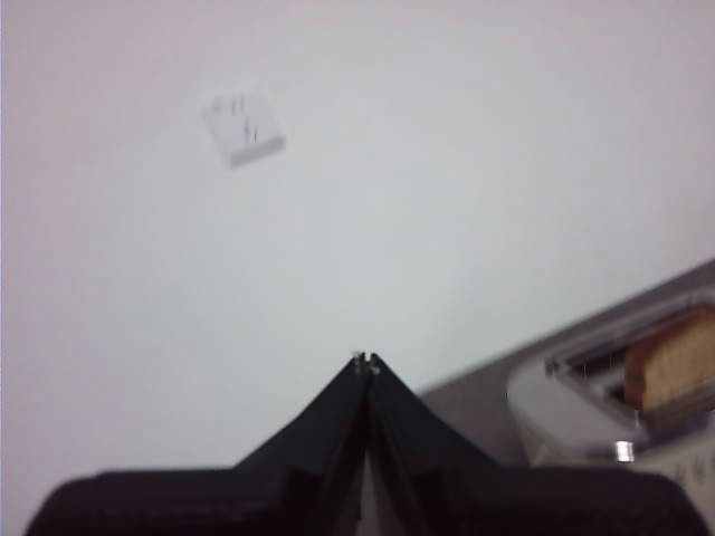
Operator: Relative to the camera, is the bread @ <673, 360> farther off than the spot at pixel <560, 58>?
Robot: no
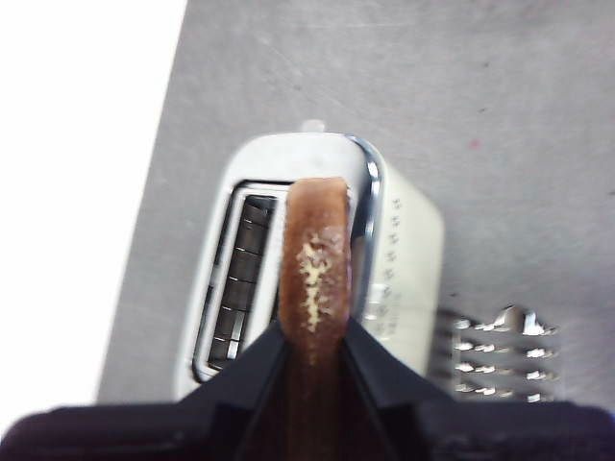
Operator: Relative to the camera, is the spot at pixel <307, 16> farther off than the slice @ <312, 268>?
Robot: yes
